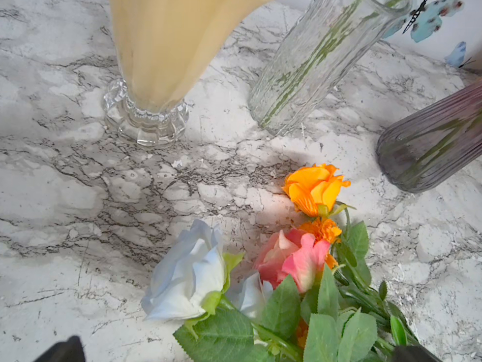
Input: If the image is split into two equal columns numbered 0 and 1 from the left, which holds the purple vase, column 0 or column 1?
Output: Column 1.
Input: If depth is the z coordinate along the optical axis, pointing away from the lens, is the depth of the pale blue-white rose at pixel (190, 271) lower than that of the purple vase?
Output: Yes.
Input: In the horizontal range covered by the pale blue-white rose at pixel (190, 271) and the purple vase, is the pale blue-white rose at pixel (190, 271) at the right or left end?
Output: Left.
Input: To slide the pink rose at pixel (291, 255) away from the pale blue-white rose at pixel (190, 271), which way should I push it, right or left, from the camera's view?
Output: Right.
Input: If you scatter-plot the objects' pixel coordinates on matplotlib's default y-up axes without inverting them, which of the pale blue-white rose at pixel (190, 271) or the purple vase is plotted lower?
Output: The purple vase.
